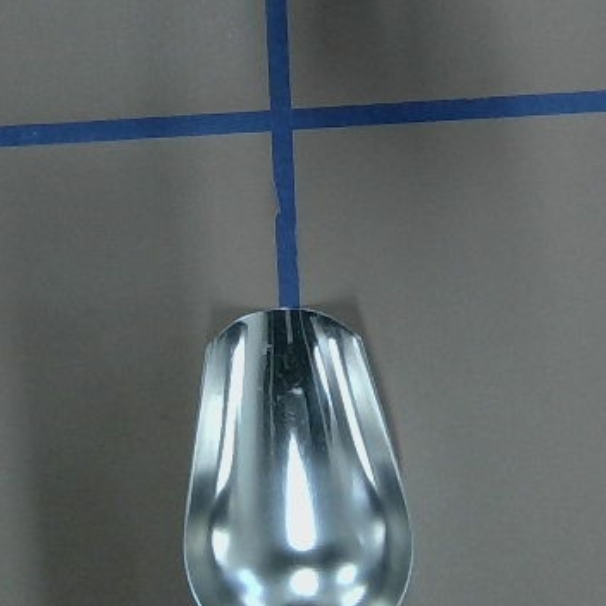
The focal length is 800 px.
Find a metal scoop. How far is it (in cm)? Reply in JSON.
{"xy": [298, 531], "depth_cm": 34.8}
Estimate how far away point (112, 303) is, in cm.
38.4
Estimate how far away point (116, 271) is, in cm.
38.4
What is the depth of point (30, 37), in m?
0.386
